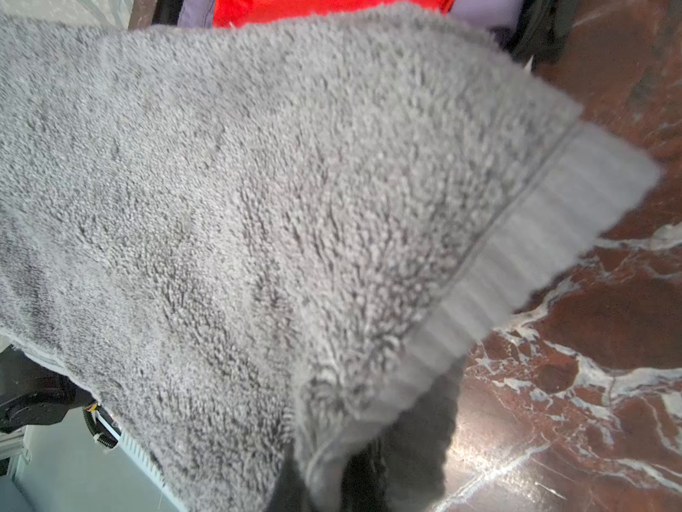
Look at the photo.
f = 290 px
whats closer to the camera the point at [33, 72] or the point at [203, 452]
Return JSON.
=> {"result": "point at [203, 452]"}
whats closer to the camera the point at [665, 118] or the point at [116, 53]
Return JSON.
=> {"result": "point at [116, 53]"}
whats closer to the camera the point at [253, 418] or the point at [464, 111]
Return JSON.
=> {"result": "point at [464, 111]"}
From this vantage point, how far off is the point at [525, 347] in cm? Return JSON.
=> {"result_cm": 22.3}
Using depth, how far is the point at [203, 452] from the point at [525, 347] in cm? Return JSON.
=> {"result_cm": 22.2}
